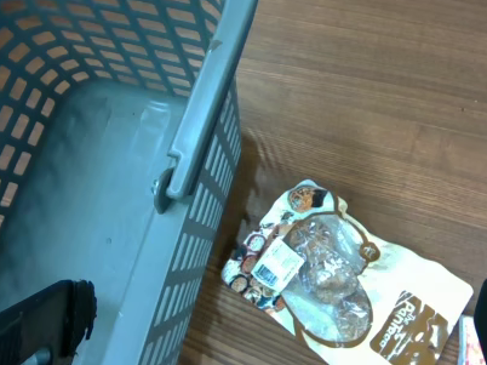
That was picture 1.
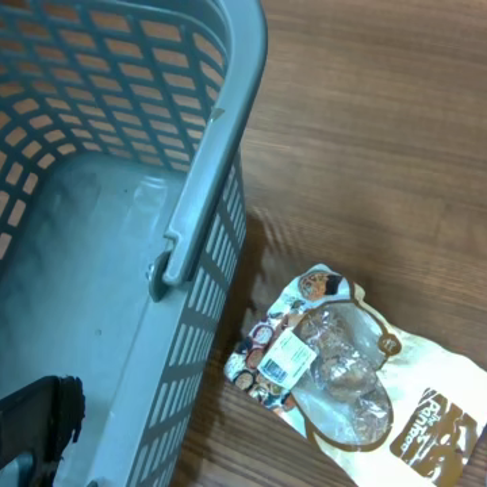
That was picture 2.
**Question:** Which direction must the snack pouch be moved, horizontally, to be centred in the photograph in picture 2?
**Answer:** left

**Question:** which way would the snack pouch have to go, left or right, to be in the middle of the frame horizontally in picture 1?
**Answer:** left

